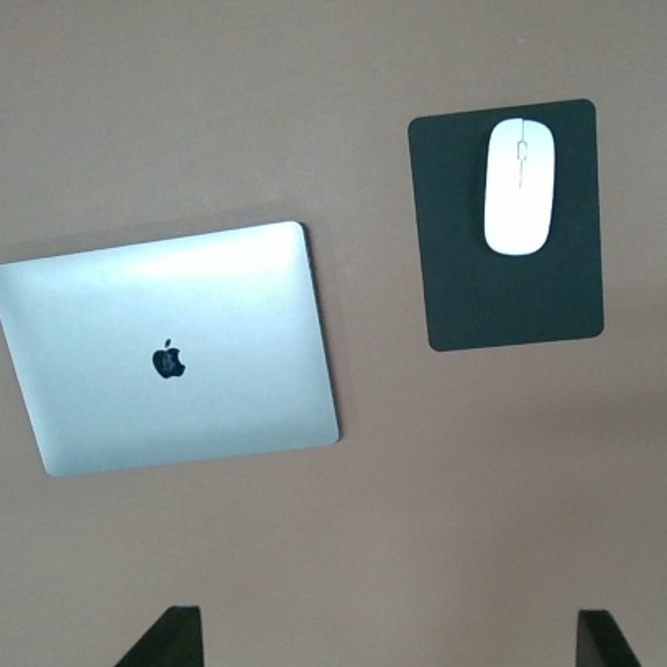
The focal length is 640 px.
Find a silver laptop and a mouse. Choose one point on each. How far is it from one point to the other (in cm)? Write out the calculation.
Silver laptop: pixel (163, 352), depth ≈ 60.6 cm
Mouse: pixel (519, 160), depth ≈ 53.5 cm
Offset in the image plane ≈ 36.5 cm
Depth offset = 60.6 − 53.5 = 7.1 cm
Total distance = √(offset in the image plane² + depth offset²) = √(36.5² + 7.1²) = 37.2 cm
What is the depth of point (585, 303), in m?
0.591
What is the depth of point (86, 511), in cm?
65.6
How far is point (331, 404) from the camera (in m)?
0.612
